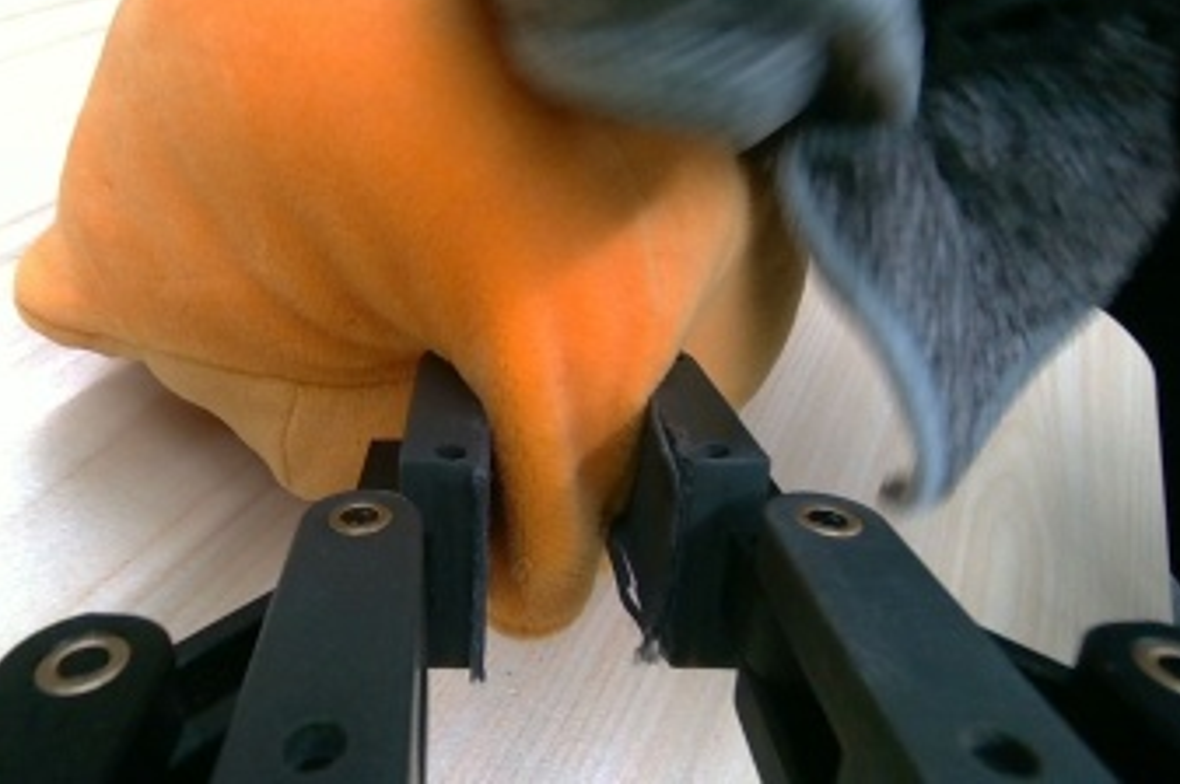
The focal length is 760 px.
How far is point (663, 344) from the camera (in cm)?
8.5
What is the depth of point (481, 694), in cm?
14.8
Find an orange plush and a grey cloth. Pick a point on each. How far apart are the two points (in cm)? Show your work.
Orange plush: at (344, 211), depth ≈ 8.1 cm
Grey cloth: at (978, 187), depth ≈ 10.7 cm
Difference across the image ≈ 8.5 cm
Depth difference = 10.7 - 8.1 = 2.6 cm
Straight-line distance = √(difference across the image² + depth difference²) = √(8.5² + 2.6²) = 8.9 cm
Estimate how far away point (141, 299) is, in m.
0.10
